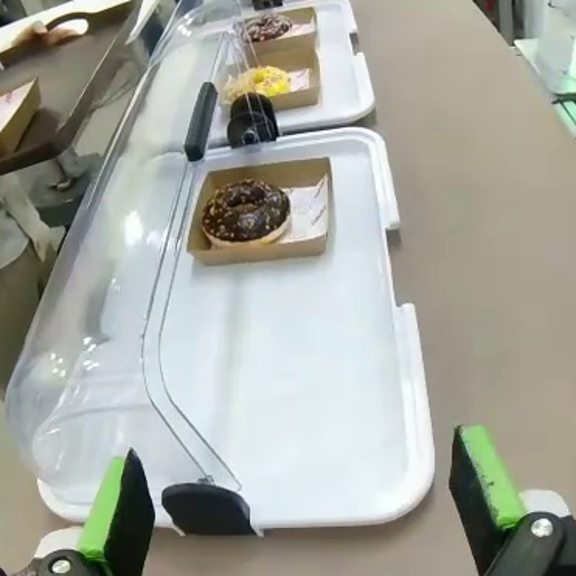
Edge to edge, the chocolate donut at pixel (246, 211) spans 9cm.
The Euclidean distance from the dark serving tray at pixel (73, 72) to the cardboard tray at pixel (301, 173) measures 31cm.
